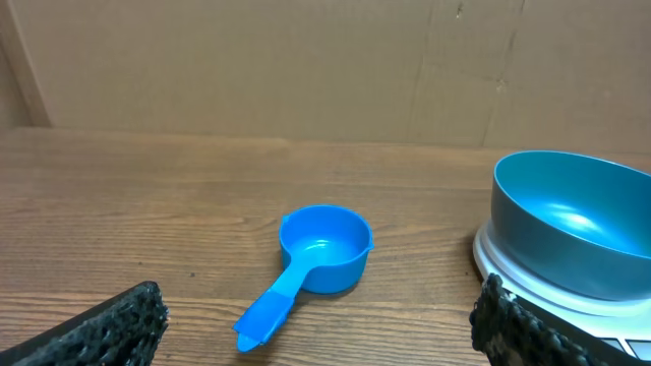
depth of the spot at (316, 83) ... 58 cm
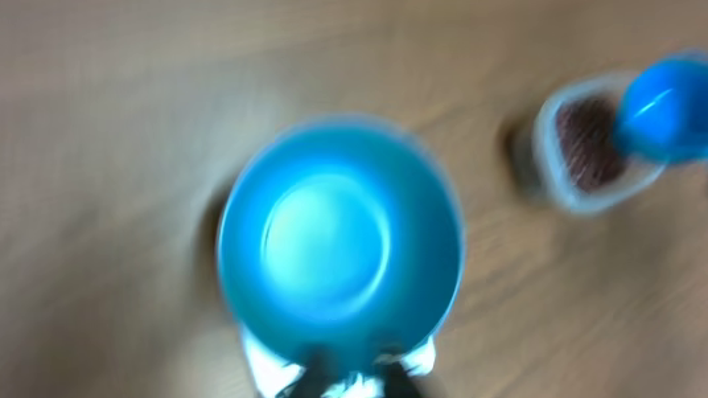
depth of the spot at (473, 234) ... 43 cm
